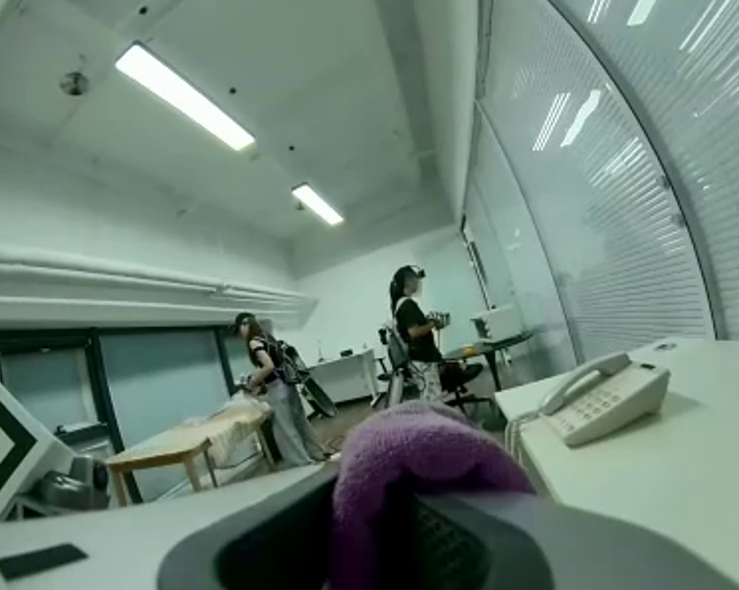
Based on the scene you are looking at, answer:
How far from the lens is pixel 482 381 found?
12.511 feet

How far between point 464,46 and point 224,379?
13.614 feet

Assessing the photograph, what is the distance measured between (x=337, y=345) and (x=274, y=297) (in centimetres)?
159.6

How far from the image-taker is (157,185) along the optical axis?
2957 mm

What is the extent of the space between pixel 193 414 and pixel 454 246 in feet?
14.94

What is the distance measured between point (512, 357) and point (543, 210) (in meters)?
2.71

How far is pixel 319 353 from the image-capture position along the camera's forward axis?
530.9 centimetres

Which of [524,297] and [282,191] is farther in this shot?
[282,191]

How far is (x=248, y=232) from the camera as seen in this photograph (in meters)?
4.57

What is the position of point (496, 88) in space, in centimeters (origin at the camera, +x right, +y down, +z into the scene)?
(74.2, -121.8, 151.0)

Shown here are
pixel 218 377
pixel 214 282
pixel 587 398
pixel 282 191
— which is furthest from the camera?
pixel 282 191

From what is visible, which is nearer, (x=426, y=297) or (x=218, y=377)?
(x=218, y=377)

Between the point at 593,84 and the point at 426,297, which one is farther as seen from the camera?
the point at 426,297

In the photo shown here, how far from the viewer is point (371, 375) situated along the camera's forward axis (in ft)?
16.30

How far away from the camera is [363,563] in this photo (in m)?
0.07

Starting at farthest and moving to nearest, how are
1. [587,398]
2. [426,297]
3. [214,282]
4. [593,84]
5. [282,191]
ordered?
1. [426,297]
2. [282,191]
3. [214,282]
4. [593,84]
5. [587,398]

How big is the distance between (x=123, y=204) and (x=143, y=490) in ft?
9.16

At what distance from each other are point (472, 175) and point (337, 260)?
3.05 metres

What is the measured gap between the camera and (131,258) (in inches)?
98.04

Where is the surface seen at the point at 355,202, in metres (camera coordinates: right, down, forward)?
(-0.242, -1.649, 5.251)

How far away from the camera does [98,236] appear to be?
7.088ft

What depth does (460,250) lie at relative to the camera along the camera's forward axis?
4.95 metres

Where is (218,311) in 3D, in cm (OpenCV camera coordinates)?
(-175.7, 18.3, 326.0)
